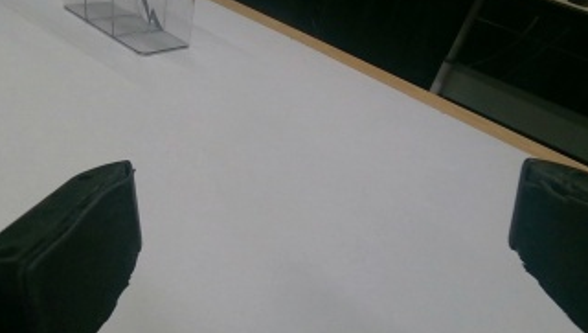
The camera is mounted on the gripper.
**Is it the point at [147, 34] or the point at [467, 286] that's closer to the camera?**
The point at [467, 286].

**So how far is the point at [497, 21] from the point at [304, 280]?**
161.5 centimetres.

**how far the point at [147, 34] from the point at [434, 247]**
28.9 centimetres.

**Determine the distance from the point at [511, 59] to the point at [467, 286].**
157.7 centimetres.

